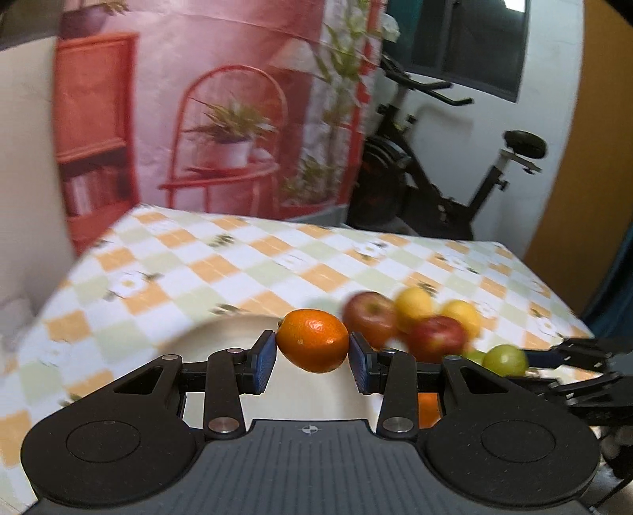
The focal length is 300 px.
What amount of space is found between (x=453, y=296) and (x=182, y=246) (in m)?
0.43

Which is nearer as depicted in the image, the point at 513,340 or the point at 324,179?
the point at 513,340

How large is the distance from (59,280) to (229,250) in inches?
34.48

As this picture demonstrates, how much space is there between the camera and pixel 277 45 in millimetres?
748

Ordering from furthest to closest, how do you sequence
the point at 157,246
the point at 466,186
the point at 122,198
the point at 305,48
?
the point at 466,186
the point at 305,48
the point at 122,198
the point at 157,246

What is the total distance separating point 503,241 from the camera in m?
1.33

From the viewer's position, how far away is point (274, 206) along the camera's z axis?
3.673ft

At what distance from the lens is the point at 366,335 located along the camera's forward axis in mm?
286

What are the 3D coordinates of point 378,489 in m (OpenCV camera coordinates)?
(0.012, 0.039, 0.041)

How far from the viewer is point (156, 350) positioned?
10.52 inches

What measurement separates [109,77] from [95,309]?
1.849 ft

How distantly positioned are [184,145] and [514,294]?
0.88 meters

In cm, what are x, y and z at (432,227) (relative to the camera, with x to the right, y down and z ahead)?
(58.9, -19.2, 133.7)

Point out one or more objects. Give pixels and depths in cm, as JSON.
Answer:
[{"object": "pale plate", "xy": [222, 337], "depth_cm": 28.2}, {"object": "orange", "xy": [312, 340], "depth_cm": 14.3}]

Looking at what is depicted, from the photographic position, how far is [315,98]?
987mm

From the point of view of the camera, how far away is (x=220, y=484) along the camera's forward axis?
0.135ft

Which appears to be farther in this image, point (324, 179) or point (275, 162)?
point (324, 179)

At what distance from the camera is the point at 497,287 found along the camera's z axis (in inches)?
18.55
